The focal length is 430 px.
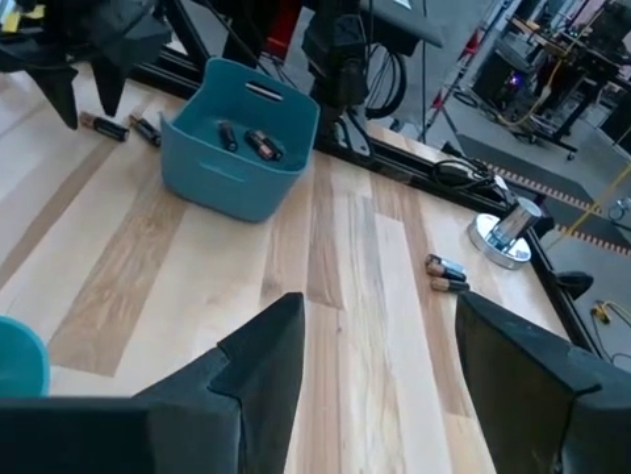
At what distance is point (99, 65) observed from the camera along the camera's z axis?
1.466ft

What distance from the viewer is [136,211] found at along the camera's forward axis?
0.402m

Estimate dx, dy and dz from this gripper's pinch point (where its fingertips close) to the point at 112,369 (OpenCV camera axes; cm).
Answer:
(-15.2, 7.0, 18.2)

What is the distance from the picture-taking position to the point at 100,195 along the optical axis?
398mm

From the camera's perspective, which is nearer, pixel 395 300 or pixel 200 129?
pixel 395 300

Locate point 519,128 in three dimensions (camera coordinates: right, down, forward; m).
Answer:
(2.163, -1.146, 4.365)

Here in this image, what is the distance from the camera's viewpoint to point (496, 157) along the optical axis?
349.7cm

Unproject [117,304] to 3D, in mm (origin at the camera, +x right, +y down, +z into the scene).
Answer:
(-148, 51, 326)

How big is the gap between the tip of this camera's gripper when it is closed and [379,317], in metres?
0.324

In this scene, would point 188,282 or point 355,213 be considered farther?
point 355,213

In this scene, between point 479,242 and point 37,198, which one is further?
point 479,242

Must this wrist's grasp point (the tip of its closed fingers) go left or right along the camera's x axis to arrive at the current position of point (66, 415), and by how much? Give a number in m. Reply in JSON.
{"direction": "left", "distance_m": 0.037}

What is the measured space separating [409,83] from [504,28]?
425.0 centimetres

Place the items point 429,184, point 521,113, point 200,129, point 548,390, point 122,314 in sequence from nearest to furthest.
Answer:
point 548,390, point 122,314, point 200,129, point 429,184, point 521,113

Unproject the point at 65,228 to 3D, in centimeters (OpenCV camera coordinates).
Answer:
(-20.5, -0.7, 35.8)

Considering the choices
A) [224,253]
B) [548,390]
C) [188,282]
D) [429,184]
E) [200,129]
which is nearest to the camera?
[548,390]

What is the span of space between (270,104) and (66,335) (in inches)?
14.53

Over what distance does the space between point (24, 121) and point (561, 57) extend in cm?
485.4

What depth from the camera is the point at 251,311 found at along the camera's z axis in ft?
1.214

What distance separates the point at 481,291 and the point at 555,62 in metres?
4.719

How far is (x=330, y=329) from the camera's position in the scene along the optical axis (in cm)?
38.9

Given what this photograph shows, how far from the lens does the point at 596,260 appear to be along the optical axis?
294.3 centimetres

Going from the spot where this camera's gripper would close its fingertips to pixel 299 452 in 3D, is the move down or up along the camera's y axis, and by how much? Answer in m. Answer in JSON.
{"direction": "down", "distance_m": 0.131}

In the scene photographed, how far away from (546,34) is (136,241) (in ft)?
16.555

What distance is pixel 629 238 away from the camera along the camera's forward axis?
136.93 inches

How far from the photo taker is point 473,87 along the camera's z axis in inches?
189.23

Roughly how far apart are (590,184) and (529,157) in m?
0.742
